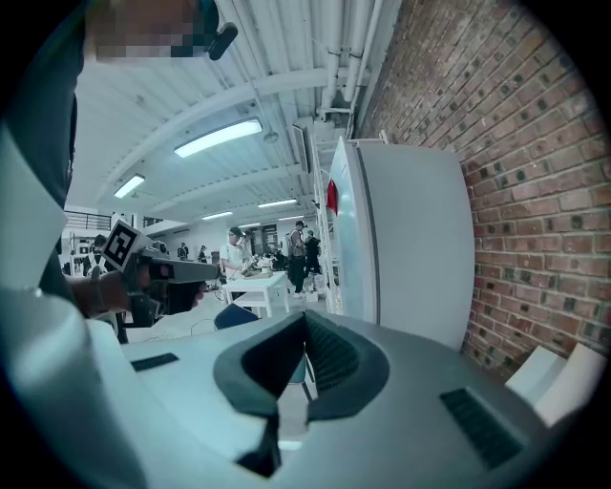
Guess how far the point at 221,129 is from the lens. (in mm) 1177 millimetres
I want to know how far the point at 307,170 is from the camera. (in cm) 255.6 centimetres
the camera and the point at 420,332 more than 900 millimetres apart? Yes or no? no
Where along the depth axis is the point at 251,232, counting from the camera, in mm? 3988 millimetres
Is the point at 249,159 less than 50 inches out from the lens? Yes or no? no
